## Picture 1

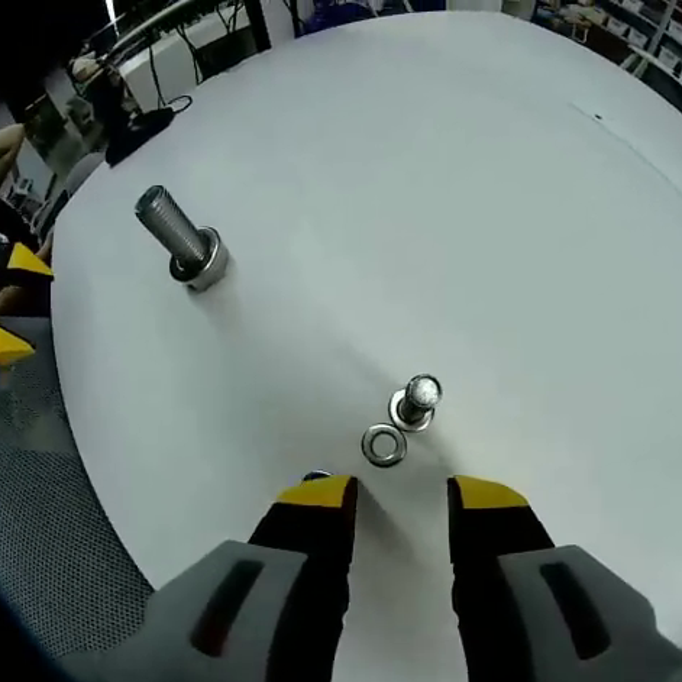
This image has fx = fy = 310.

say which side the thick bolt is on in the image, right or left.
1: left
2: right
1

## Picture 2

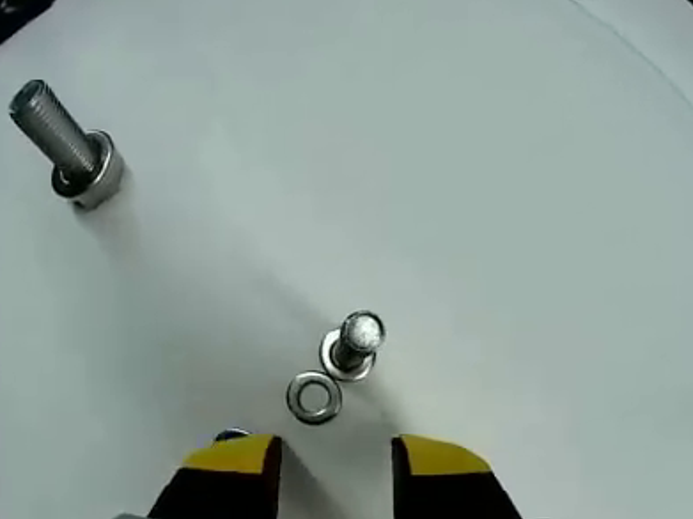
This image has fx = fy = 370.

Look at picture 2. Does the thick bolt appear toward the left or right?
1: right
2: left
2

